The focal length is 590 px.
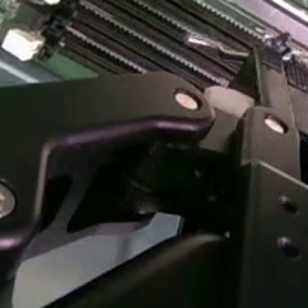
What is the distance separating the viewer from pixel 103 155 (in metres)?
0.100

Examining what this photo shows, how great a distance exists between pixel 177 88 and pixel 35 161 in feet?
0.136

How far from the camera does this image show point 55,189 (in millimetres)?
96

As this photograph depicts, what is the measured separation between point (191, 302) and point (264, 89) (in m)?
0.071

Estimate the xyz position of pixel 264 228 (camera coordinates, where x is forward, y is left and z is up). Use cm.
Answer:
(8.6, -1.6, -1.1)

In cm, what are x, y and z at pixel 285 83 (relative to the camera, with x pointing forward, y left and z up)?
(14.4, -3.3, 1.7)

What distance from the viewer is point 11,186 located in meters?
0.078

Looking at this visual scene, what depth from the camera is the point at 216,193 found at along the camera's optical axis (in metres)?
0.111

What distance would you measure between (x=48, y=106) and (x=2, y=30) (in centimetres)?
10.9

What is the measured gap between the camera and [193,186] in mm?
114

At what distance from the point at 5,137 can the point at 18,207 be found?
1.4cm

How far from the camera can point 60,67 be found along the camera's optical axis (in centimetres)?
19.7

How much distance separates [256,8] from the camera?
17.5 centimetres

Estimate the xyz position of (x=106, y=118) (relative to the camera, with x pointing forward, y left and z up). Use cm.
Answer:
(9.9, 0.8, 0.6)

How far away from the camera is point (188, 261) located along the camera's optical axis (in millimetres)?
86

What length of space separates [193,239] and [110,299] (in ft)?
0.068

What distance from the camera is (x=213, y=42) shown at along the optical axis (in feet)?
0.599
